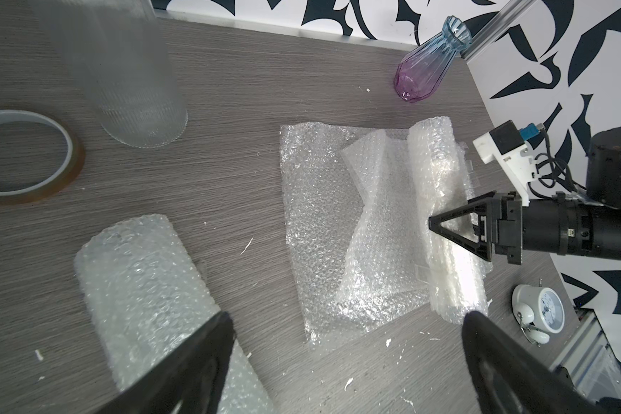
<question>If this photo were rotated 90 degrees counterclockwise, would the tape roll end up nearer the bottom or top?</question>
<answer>bottom</answer>
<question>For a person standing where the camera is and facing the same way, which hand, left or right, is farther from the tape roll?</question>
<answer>right</answer>
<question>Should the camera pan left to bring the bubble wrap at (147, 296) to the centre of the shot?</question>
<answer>yes</answer>
